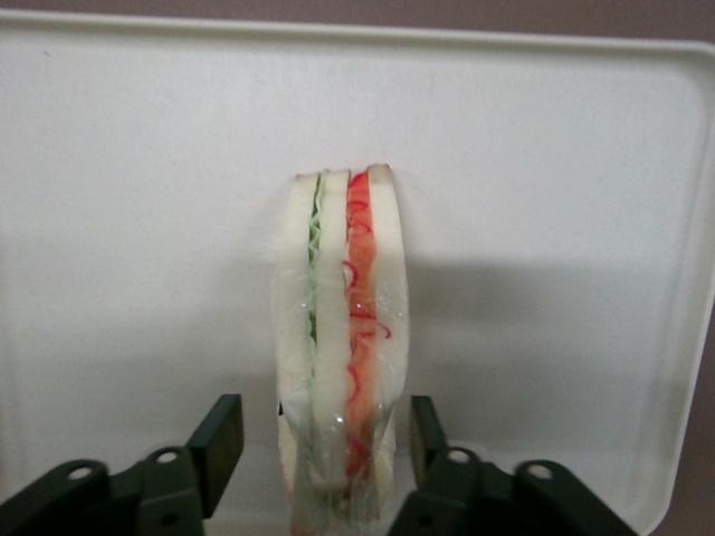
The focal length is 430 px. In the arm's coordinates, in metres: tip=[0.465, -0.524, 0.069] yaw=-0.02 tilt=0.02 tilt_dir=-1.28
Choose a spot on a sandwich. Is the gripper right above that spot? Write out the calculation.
Sandwich: at (343, 357)
Spot straight below the gripper: (328, 412)
Gap right in the image: about 0.006 m
Gap up in the image: about 0.027 m
Image right, in the arm's axes = (cos(yaw), sin(yaw)) = (cos(-0.02), sin(-0.02)) = (1.000, -0.020)
Image up, in the arm's axes = (-sin(yaw), cos(yaw)) = (0.020, 1.000)
Move = gap right * image right + gap up * image up = 0.006 * (1.000, -0.020) + 0.027 * (0.020, 1.000) = (0.007, 0.027) m
New position = tip + move = (0.465, -0.524) + (0.007, 0.027) = (0.472, -0.497) m
Distance to move = sqrt(0.007^2 + 0.027^2) = 0.028 m
Lined up (within 0.02 m)? 0.028 >= 0.02, so no
